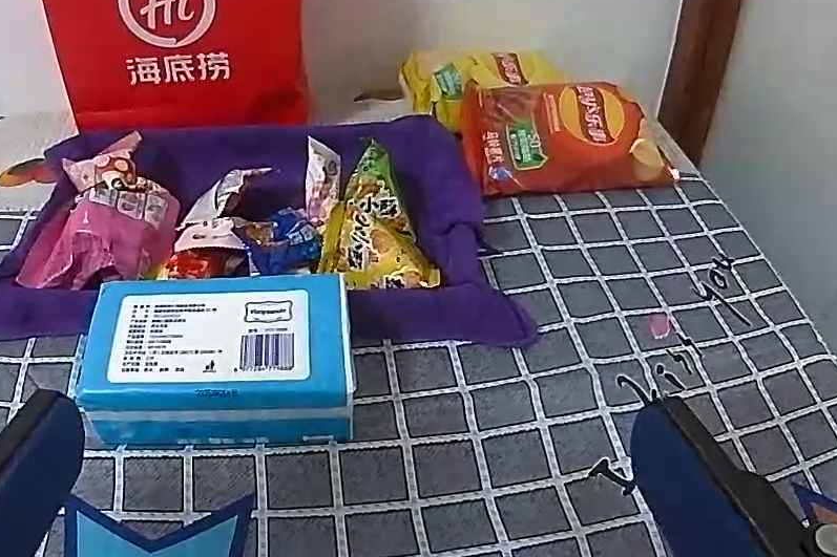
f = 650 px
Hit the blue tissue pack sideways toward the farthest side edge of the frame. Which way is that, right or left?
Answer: Right.
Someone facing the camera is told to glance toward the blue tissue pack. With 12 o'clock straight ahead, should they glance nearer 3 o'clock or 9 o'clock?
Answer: 3 o'clock.
